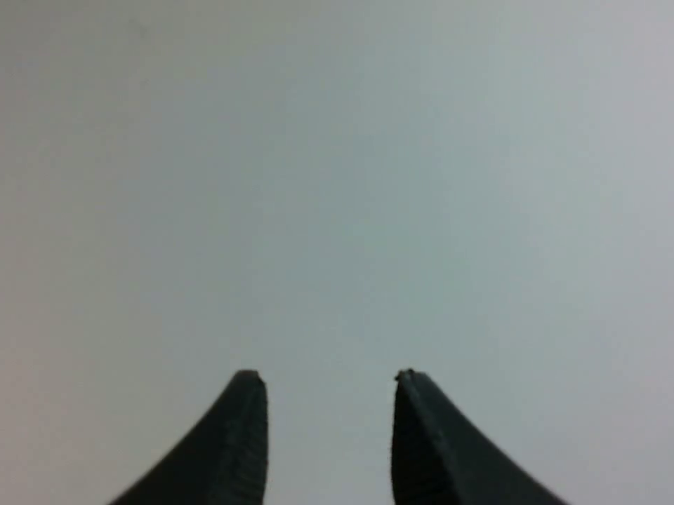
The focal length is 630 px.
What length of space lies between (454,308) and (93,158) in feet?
0.85

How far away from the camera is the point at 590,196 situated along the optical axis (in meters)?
0.40

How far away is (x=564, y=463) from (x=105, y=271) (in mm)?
338

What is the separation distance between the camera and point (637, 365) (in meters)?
0.42

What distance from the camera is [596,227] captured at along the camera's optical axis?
15.98 inches

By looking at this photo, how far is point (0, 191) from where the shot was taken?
427 mm

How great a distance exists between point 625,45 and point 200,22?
0.26m

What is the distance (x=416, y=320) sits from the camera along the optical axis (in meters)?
0.42

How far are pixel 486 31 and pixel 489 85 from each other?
32mm

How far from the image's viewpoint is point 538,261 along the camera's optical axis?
41.1 centimetres

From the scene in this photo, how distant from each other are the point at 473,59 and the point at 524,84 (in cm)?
3.5

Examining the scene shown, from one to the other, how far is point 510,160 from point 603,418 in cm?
18.3

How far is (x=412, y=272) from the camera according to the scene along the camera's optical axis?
1.367ft

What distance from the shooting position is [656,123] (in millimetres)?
397

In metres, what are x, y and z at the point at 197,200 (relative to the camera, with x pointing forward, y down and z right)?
(0.420, -0.034, -0.093)

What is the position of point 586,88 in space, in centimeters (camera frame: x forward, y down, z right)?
(39.5, -10.1, 15.3)

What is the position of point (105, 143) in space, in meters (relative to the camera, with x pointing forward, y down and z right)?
(0.418, -0.072, -0.153)

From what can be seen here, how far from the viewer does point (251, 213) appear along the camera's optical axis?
41.9cm
